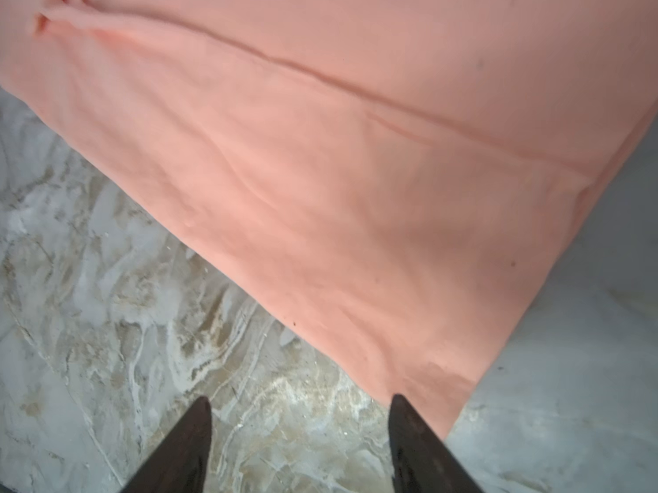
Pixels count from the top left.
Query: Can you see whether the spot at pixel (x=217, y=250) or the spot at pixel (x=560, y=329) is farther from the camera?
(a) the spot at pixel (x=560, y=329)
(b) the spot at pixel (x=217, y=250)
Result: (b) the spot at pixel (x=217, y=250)
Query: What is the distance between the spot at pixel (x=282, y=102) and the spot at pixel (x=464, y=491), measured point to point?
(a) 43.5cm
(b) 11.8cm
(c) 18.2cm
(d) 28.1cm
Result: (c) 18.2cm
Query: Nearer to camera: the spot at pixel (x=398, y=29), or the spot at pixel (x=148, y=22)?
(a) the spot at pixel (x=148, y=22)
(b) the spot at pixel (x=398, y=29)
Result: (b) the spot at pixel (x=398, y=29)
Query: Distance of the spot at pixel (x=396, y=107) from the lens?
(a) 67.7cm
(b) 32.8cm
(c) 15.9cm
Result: (c) 15.9cm
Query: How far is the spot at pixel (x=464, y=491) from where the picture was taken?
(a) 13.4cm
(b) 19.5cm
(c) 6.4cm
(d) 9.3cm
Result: (c) 6.4cm
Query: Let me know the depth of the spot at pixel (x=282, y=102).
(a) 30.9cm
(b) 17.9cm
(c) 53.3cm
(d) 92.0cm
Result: (b) 17.9cm
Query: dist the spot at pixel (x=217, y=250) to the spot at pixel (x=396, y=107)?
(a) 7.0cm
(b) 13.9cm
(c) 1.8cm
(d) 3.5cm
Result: (b) 13.9cm
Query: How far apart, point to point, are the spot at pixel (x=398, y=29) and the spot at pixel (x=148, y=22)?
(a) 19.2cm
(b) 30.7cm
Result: (a) 19.2cm
